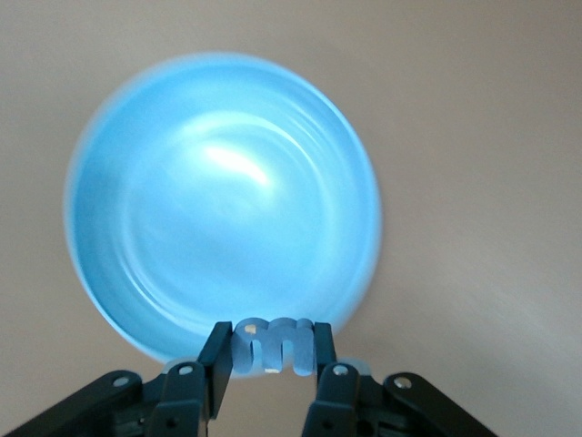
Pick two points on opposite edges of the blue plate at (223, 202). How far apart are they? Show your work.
Actual size: about 19.9 cm
Opposite edges: (65, 229), (373, 173)
Apparent size = sqrt((373 - 65)^2 + (229 - 173)^2) = 313 px
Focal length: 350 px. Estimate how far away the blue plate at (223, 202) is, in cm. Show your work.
Depth = focal length * actual size / apparent size = 350 * 19.9 / 313 = 22.3 cm
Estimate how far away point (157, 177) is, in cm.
24.2
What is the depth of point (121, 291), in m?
0.237
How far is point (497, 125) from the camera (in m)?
0.234
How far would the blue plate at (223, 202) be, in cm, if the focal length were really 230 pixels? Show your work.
Depth = focal length * actual size / apparent size = 230 * 19.9 / 313 = 14.6 cm
